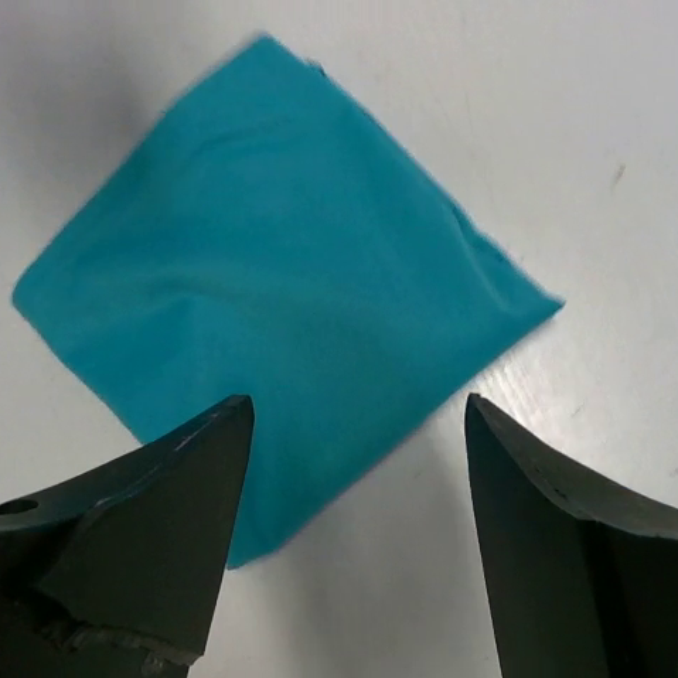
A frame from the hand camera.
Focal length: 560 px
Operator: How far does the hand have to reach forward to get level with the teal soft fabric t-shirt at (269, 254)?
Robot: 121 mm ahead.
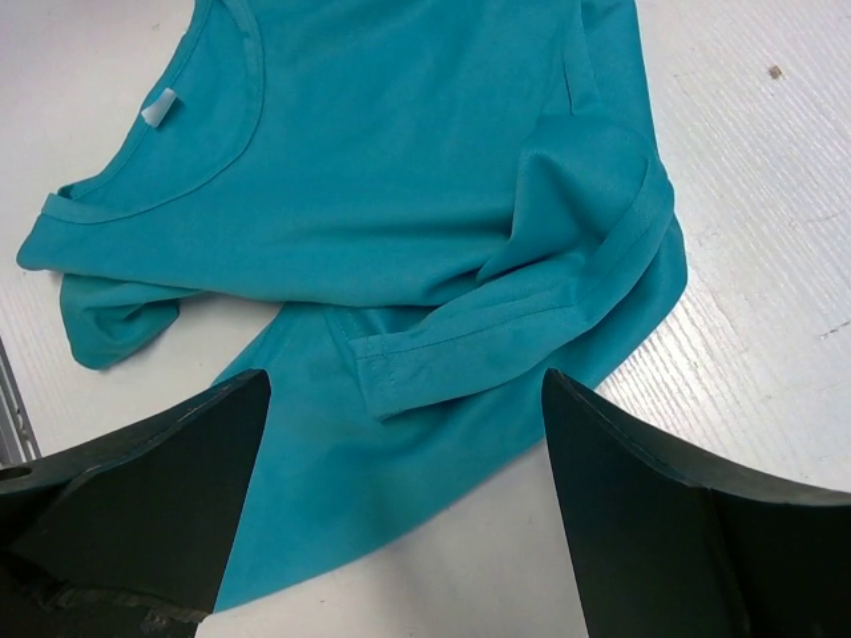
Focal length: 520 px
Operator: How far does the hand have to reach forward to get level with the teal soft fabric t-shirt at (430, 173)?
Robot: 166 mm ahead.
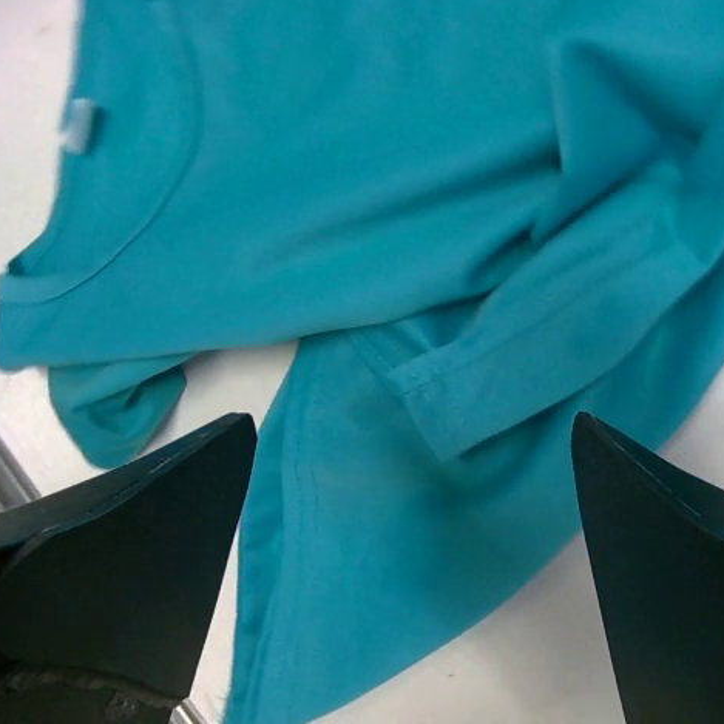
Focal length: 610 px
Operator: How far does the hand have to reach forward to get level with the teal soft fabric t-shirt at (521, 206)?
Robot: 91 mm ahead.
